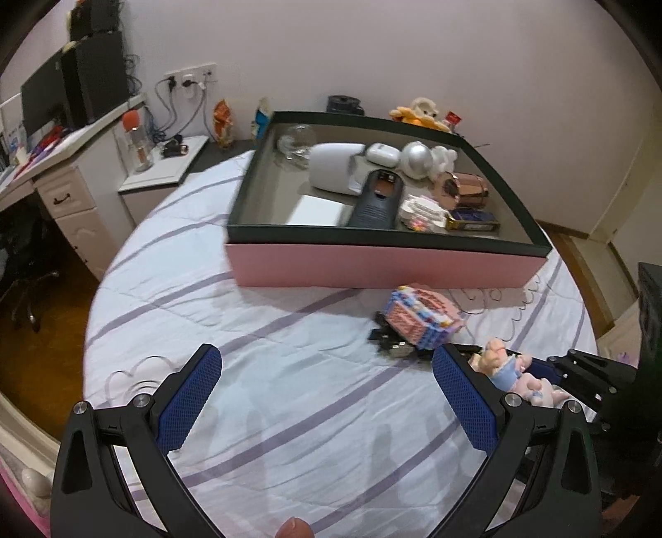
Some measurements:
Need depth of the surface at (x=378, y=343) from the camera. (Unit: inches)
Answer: 6.6 in
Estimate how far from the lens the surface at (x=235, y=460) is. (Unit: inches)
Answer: 4.3 in
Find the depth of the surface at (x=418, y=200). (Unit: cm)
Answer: 21.7 cm
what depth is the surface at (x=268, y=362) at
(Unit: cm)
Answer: 15.2 cm
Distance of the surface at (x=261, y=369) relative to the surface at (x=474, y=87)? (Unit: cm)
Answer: 136.5 cm
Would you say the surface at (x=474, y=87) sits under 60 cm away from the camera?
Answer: Nope
